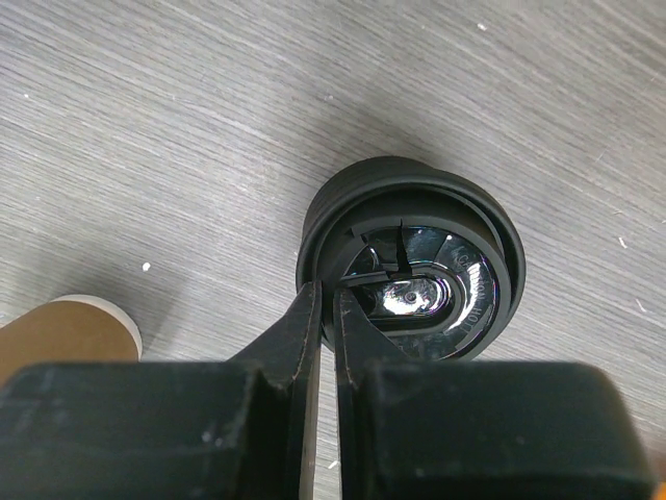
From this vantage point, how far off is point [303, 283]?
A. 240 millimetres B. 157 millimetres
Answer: B
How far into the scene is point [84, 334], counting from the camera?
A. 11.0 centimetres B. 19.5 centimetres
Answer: B
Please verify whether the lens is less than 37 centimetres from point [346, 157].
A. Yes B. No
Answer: A
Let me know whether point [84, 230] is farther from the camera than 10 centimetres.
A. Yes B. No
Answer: A
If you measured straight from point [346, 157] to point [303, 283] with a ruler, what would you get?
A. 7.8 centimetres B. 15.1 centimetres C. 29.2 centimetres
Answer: A
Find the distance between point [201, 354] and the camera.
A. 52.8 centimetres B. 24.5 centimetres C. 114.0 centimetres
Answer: B
